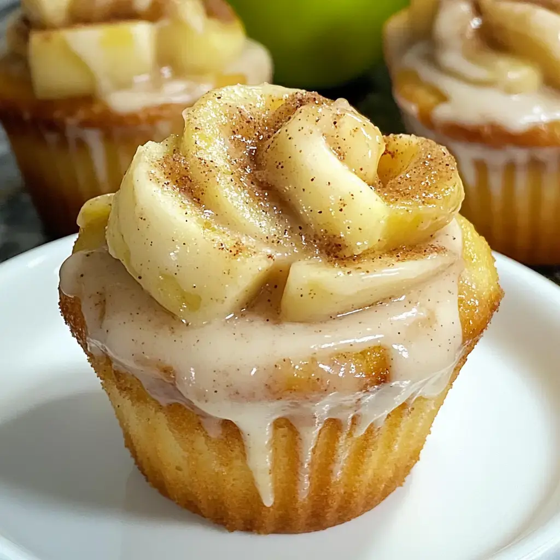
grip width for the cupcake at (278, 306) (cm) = 8
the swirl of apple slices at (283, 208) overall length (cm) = 6
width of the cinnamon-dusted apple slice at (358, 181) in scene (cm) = 2
